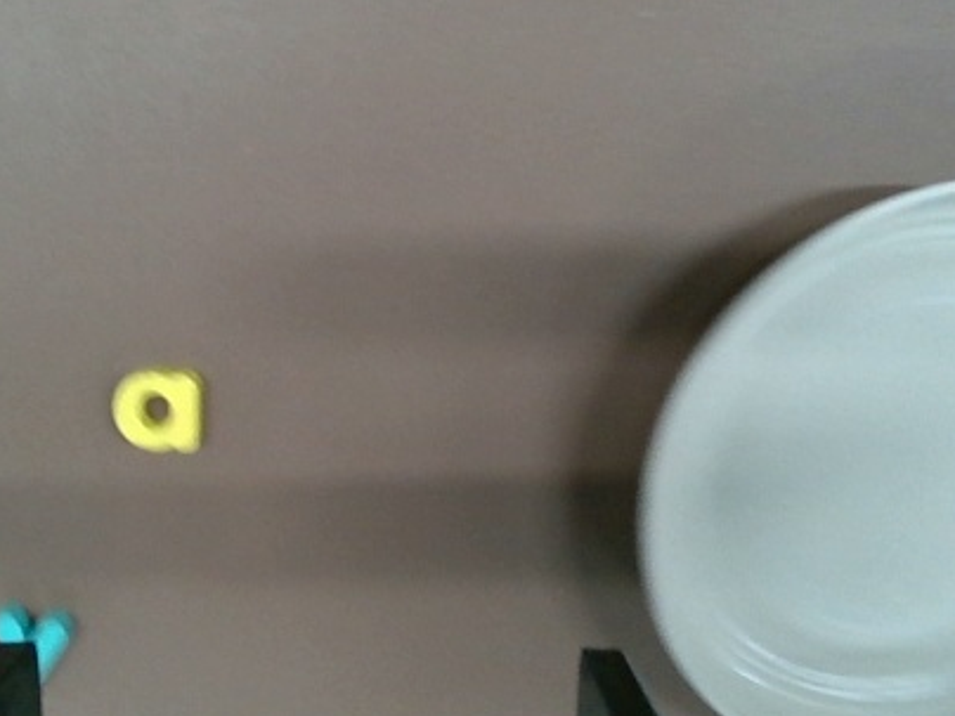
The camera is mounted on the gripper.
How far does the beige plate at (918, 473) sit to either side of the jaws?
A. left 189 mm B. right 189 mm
B.

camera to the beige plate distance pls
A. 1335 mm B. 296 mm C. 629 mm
B.

